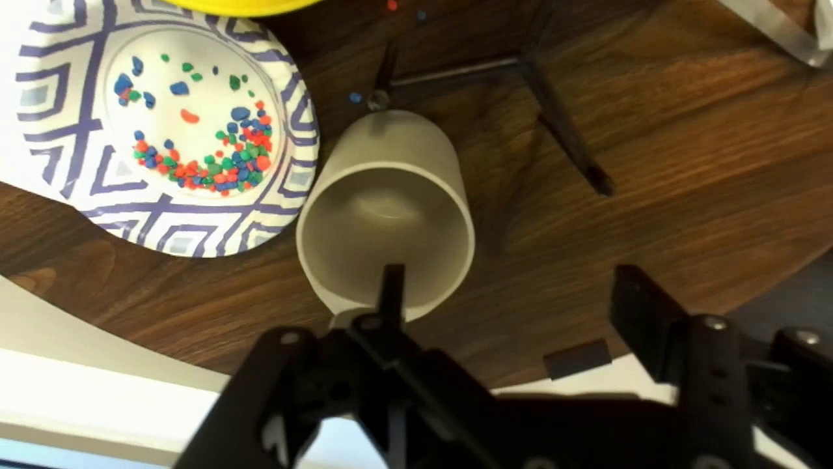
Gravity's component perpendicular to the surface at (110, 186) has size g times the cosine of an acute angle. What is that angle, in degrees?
65
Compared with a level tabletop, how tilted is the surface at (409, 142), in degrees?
89
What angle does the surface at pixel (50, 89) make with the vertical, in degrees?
29
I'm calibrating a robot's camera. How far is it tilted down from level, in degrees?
62
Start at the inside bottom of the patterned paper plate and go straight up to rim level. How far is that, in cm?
3.4
